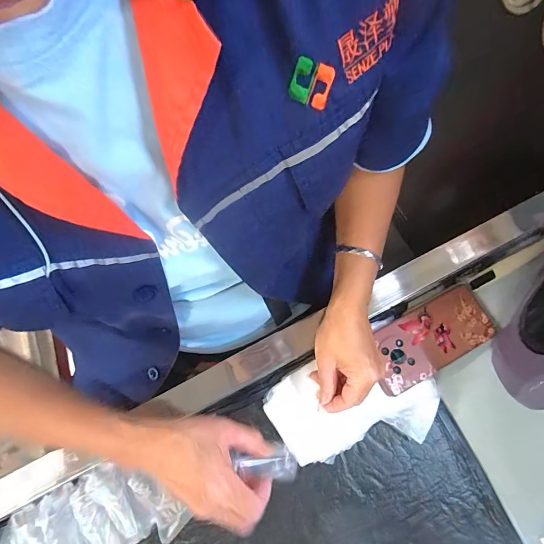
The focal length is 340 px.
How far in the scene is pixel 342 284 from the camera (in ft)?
1.13

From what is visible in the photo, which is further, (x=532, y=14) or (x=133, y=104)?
(x=532, y=14)

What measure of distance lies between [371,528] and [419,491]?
0.229ft

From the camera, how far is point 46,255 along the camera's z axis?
22.8 centimetres

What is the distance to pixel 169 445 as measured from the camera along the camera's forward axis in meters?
0.27

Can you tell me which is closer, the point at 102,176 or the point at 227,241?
the point at 102,176

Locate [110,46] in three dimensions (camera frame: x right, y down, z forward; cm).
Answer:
(-7.0, -9.7, 16.8)

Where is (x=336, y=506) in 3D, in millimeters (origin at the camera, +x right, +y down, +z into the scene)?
(76, 274, 358)

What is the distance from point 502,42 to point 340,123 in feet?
1.76

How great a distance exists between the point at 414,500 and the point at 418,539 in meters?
0.04

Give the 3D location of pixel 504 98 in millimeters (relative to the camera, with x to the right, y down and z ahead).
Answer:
(381, -276, 586)

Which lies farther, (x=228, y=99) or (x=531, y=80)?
(x=531, y=80)

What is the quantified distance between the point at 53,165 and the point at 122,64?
6.1 cm

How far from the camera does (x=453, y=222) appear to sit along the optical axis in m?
0.70

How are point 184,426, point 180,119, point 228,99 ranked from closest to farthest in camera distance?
1. point 180,119
2. point 228,99
3. point 184,426

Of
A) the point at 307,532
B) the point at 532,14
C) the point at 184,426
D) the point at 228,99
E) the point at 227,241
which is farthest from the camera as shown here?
the point at 532,14

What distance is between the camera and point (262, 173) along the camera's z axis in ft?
0.74

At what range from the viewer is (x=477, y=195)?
66.0 cm

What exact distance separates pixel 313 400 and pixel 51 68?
35.2 centimetres

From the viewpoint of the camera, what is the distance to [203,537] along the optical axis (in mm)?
355

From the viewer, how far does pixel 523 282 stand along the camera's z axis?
43.2 centimetres

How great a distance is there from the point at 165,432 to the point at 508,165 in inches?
26.80

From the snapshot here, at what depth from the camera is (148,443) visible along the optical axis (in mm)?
272
